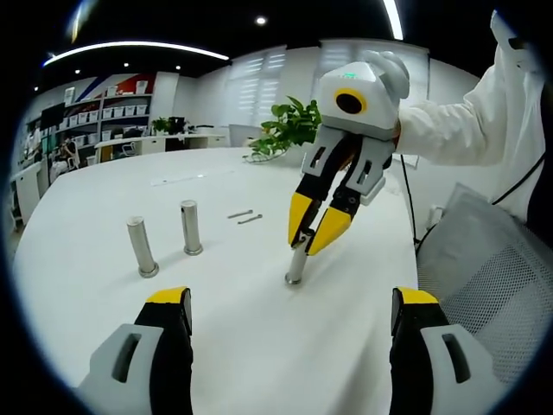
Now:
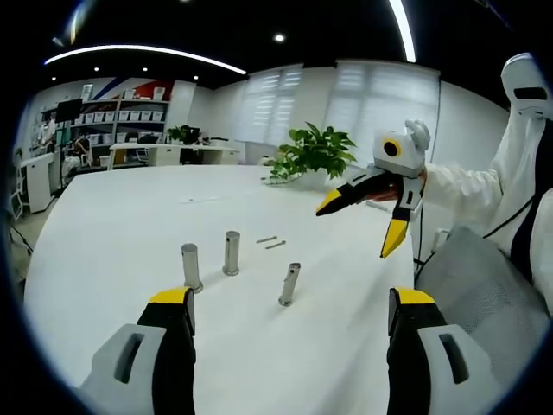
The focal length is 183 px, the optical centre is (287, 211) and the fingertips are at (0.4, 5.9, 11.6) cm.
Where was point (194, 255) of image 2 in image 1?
[141, 230]
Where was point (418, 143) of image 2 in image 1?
[392, 88]
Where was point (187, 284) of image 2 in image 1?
[141, 266]
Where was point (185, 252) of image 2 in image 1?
[129, 226]
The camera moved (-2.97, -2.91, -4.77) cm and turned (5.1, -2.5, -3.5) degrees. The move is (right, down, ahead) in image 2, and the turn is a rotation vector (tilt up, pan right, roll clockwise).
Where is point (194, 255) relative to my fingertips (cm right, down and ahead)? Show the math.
Match in image 1: (141, 230)
Lens distortion: too large to triangulate
Depth by eye ≈ 18.7 cm
Right of the camera ≈ -10.7 cm
Down from the camera ≈ 5.1 cm
Offset = (right, down, depth) - fingertips = (-10.7, 5.1, 18.7) - (0.4, 5.9, 11.6) = (-11.1, -0.8, 7.1) cm
Would closing now pinch that exact spot? no
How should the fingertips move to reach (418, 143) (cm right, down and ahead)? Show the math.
Match in image 1: (392, 88)
Lens distortion: too large to triangulate
Depth by eye ≈ 19.0 cm
Right of the camera ≈ 17.9 cm
Down from the camera ≈ -9.3 cm
Offset = (right, down, depth) - fingertips = (17.9, -9.3, 19.0) - (0.4, 5.9, 11.6) = (17.5, -15.2, 7.4) cm
Would closing now pinch that exact spot? no
